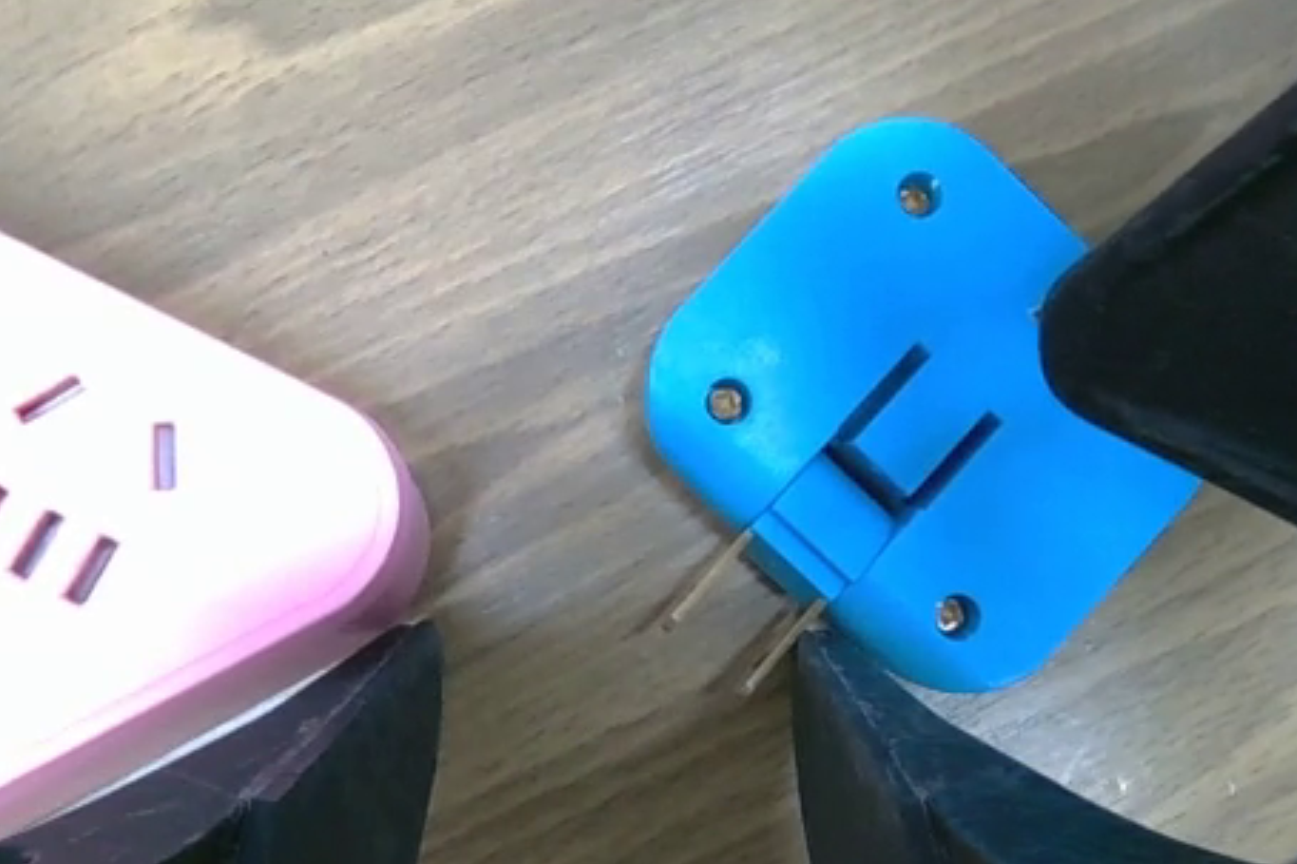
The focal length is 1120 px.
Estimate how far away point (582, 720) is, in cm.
15.4
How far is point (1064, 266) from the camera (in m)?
0.142
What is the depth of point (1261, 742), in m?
0.160
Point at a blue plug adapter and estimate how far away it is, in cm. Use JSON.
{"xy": [850, 397], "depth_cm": 14.0}
